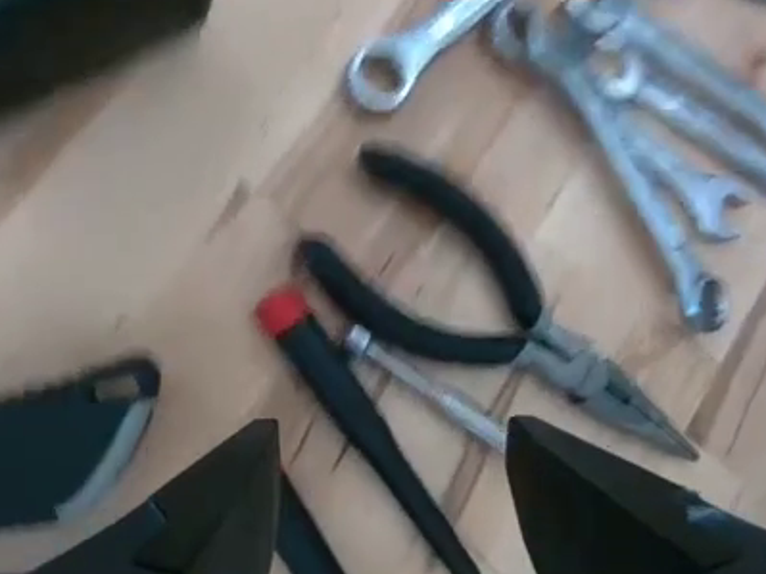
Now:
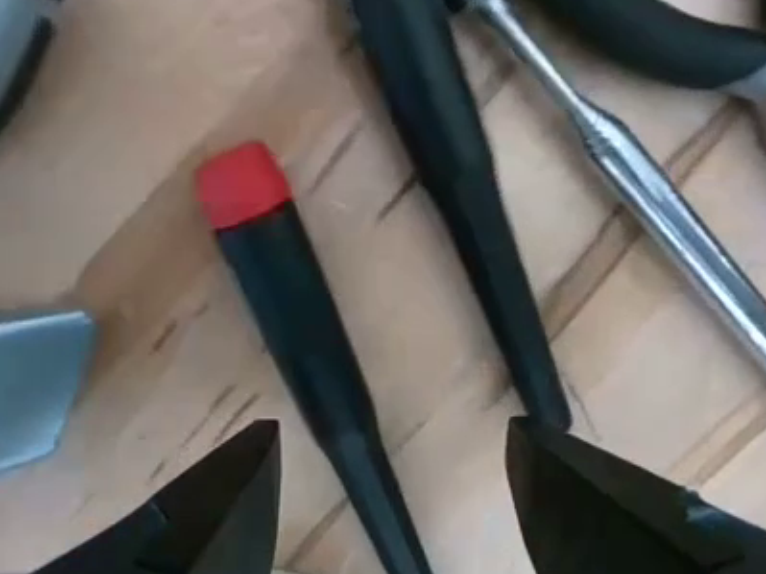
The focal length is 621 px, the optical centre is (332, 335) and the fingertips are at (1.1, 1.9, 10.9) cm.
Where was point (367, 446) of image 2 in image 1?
out of view
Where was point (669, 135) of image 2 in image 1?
[487, 393]
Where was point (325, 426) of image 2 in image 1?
out of view
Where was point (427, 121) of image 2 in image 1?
[346, 410]
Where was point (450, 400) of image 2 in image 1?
out of view
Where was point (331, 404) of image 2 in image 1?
out of view
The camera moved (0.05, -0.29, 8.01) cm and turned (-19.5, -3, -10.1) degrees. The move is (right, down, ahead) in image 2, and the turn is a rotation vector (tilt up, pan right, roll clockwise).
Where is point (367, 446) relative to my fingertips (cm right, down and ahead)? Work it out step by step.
In image 1: out of view, so can't triangulate
Estimated depth ~ 11.2 cm
Right of the camera = (x - centre x) * depth / focal length = (367 - 332) * 11.2 / 621 = 0.6 cm
Down from the camera = (y - centre y) * depth / focal length = (446 - 335) * 11.2 / 621 = 2.0 cm
From the fingertips = (right, down, depth) - fingertips = (0.6, 2.0, 11.2) - (1.1, 1.9, 10.9) = (-0.5, 0.1, 0.3) cm
Between the fingers? yes
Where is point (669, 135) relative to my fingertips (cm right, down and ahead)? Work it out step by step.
In image 1: (487, 393)
Lens distortion: small
With the camera's turn undone = (487, 393) rotated by (19.5, 3, 10.1) degrees = (532, 209)
Shift in x = 532 - 669 = -137 px
Pixels from centre = 532 - 332 = 200 px
Depth = (focal length * move right - pixels from centre * move ahead) / shift = (621 * 0.05 - 200 * 8.01) / (-137) = (31.05 - 1602) / (-137) = -1570.95 / (-137) = 11.5 cm
Right of the camera = (x - centre x) * depth / focal length = (669 - 332) * 11.5 / 621 = 6.2 cm
Down from the camera = (y - centre y) * depth / focal length = (135 - 335) * 11.5 / 621 = -3.7 cm
From the fingertips = (right, down, depth) - fingertips = (6.2, -3.7, 11.5) - (1.1, 1.9, 10.9) = (5.1, -5.6, 0.6) cm
Between the fingers? no
